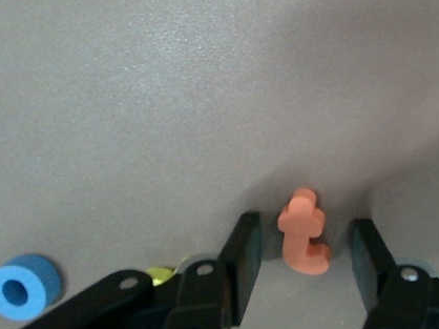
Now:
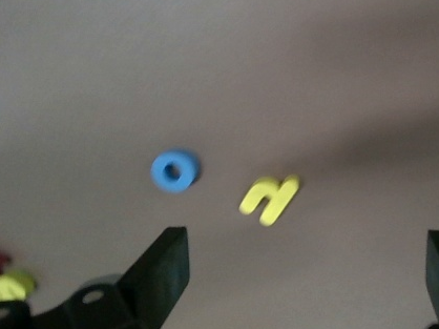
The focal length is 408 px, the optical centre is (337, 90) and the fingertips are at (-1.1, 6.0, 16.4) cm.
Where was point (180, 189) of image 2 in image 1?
[31, 315]
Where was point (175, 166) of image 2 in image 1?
[20, 284]
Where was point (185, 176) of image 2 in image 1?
[36, 295]
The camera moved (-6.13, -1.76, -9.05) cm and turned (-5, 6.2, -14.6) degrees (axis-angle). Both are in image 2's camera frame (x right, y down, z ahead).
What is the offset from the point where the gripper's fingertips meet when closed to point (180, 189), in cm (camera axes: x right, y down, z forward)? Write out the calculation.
Same point in image 1: (31, 315)
Lens distortion: small
With the camera's turn undone = (31, 315) rotated by (5, -6.2, 14.6) degrees = (-78, 197)
Shift in x = -78 − 180 = -258 px
Pixels from centre = -78 − 337 = -415 px
Depth = (focal length × move right − pixels from centre × move ahead) ÷ shift = (408 × (-6.13) − (-415) × (-9.05)) ÷ (-258) = (-2501.04 − 3755.75) ÷ (-258) = -6256.79 ÷ (-258) = 24.3 cm
Right of the camera = (x − centre x) × depth ÷ focal length = (180 − 337) × 24.3 ÷ 408 = -9.4 cm
Down from the camera = (y − centre y) × depth ÷ focal length = (189 − 90) × 24.3 ÷ 408 = 5.9 cm
Offset = (right, down, depth) − fingertips = (-9.4, 5.9, 24.3) − (-1.1, 6.0, 16.4) = (-8.3, -0.1, 7.9) cm
Is that point where the fingertips would close? no
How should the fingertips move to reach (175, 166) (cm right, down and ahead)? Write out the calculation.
Same point in image 1: (20, 284)
Lens distortion: small
With the camera's turn undone = (20, 284) rotated by (5, -6.2, 14.6) degrees = (-85, 163)
Shift in x = -85 − 175 = -260 px
Pixels from centre = -85 − 337 = -422 px
Depth = (focal length × move right − pixels from centre × move ahead) ÷ shift = (408 × (-6.13) − (-422) × (-9.05)) ÷ (-260) = (-2501.04 − 3819.1) ÷ (-260) = -6320.14 ÷ (-260) = 24.3 cm
Right of the camera = (x − centre x) × depth ÷ focal length = (175 − 337) × 24.3 ÷ 408 = -9.6 cm
Down from the camera = (y − centre y) × depth ÷ focal length = (166 − 90) × 24.3 ÷ 408 = 4.5 cm
Offset = (right, down, depth) − fingertips = (-9.6, 4.5, 24.3) − (-1.1, 6.0, 16.4) = (-8.5, -1.5, 7.9) cm
Is that point where the fingertips would close? no
